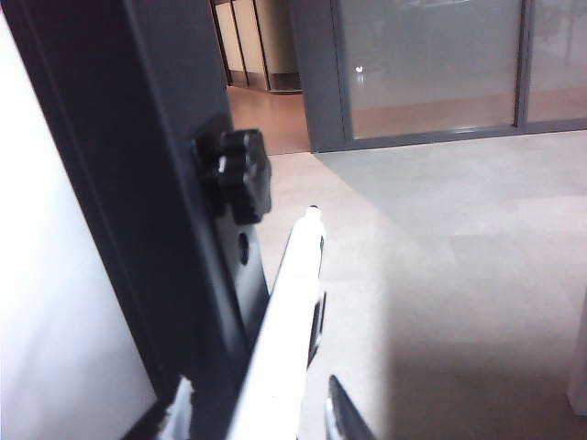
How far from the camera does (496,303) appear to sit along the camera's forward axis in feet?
4.46

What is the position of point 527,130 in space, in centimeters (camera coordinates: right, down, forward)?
(136.8, -52.7, 250.5)

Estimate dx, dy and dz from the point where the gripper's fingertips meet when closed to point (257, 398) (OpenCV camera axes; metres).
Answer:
(-0.001, 0.006, 0.004)

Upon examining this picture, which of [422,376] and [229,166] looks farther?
[422,376]

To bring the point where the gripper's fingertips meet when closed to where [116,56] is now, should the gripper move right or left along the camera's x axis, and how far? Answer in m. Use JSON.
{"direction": "left", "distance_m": 0.026}

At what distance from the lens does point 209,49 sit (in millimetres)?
100

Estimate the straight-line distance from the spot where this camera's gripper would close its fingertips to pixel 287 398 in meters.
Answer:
0.01

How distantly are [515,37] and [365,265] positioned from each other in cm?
167.5

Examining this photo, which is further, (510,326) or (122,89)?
(510,326)

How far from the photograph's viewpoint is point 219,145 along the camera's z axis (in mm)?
100

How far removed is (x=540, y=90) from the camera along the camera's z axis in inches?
96.14

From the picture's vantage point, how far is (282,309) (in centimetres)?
12.4

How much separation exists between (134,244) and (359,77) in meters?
2.55

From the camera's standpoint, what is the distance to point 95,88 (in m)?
0.08

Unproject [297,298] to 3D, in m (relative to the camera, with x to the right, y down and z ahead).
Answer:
(0.000, 0.025, 0.129)

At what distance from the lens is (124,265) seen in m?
0.10

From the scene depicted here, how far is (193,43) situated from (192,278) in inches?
2.13

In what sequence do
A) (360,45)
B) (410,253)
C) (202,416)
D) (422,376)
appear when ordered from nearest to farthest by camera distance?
1. (202,416)
2. (422,376)
3. (410,253)
4. (360,45)

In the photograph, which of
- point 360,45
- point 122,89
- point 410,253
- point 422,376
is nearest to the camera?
point 122,89

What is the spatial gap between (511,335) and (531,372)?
130 millimetres

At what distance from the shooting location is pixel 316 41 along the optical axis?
94.71 inches

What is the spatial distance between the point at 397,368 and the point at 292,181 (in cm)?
135.2

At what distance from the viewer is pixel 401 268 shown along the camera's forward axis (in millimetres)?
1558

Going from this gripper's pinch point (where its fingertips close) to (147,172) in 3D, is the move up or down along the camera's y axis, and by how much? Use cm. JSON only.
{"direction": "up", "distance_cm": 4.7}

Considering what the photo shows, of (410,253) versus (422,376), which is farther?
(410,253)

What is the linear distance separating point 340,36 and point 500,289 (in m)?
1.66

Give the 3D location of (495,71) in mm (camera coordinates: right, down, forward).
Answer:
(1130, -843, 2407)
